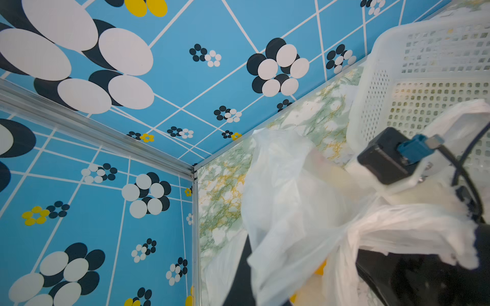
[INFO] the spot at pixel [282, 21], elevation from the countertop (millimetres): 195
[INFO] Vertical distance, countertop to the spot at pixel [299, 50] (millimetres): 112
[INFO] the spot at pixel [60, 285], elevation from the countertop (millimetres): 250
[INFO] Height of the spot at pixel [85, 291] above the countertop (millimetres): 212
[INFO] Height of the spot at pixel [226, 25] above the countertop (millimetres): 262
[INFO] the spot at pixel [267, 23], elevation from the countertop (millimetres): 213
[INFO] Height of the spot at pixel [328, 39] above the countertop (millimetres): 91
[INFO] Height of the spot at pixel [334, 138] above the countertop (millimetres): 0
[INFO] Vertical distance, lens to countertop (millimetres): 406
